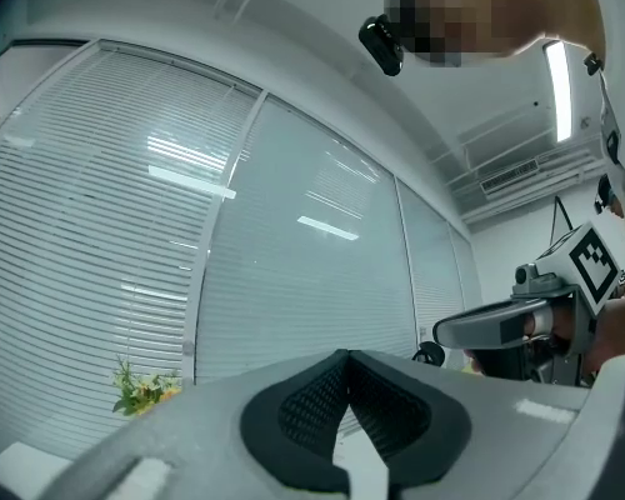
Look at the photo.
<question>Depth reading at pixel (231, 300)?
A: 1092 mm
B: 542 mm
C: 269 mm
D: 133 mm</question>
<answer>B</answer>
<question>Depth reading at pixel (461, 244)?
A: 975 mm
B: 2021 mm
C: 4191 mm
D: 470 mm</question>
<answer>B</answer>
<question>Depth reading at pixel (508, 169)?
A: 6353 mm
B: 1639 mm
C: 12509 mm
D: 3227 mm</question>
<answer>B</answer>
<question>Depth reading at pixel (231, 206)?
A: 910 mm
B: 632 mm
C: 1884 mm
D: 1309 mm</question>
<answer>B</answer>
